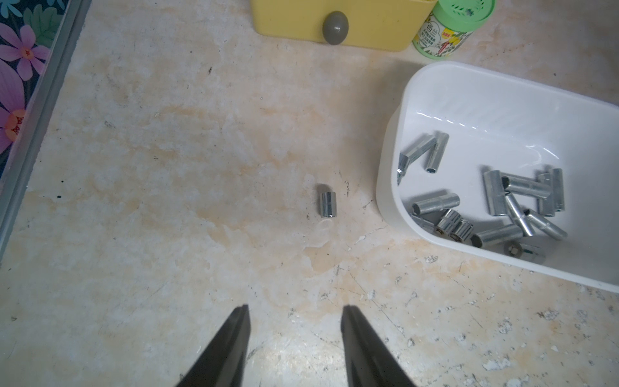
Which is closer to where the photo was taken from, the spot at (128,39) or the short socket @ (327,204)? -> The short socket @ (327,204).
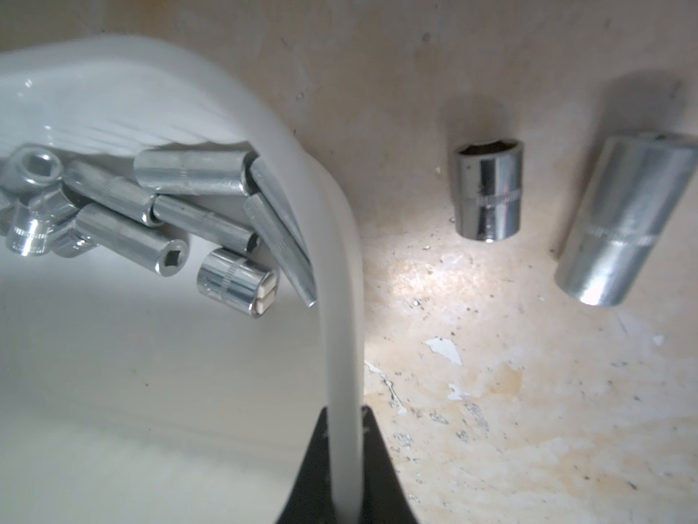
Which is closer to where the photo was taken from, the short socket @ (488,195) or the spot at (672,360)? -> The short socket @ (488,195).
